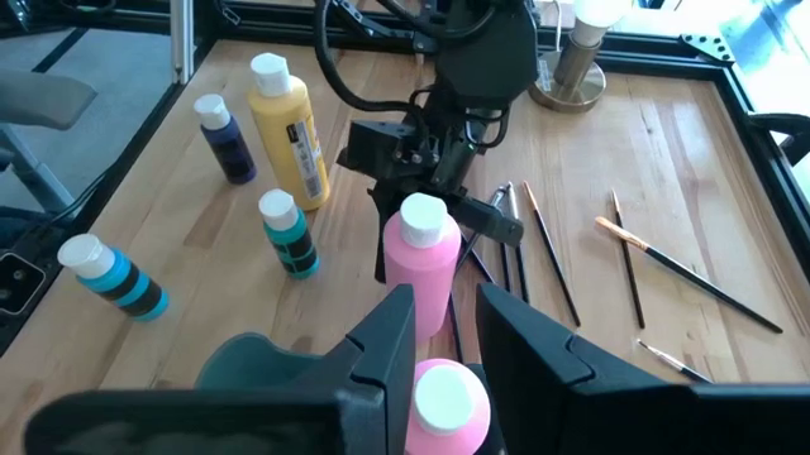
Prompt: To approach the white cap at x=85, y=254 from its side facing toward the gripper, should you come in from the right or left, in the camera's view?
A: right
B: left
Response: A

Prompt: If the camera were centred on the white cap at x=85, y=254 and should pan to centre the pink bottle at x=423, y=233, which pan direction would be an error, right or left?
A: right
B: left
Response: B

